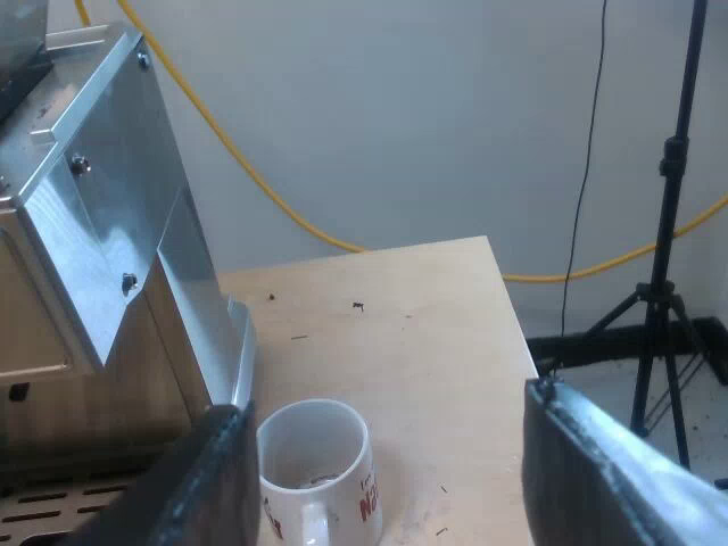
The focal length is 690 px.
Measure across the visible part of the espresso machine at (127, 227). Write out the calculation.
Real span ≈ 32.0 cm
Edge pixels: (127, 25), (127, 478)
Span in pixels = 478 − 25 = 453 px
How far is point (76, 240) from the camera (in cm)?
33.9
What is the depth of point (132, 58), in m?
0.470
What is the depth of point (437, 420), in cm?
59.4
